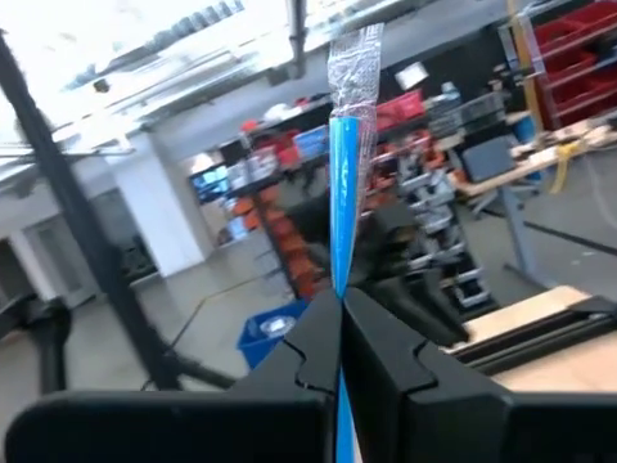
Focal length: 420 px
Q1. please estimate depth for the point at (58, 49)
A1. Roughly 309.6 centimeters.

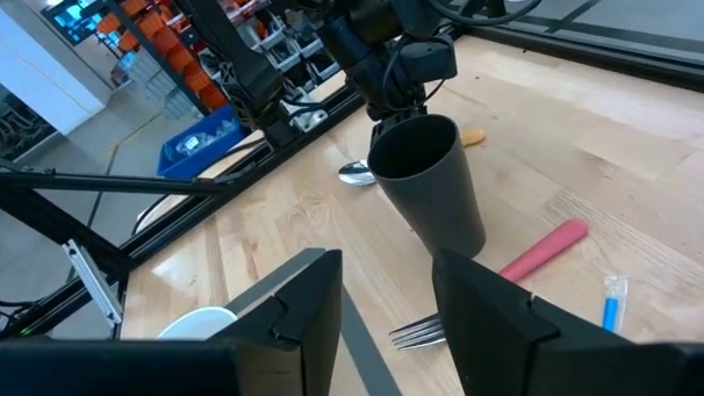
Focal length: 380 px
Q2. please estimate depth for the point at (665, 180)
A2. Roughly 32.3 centimeters.

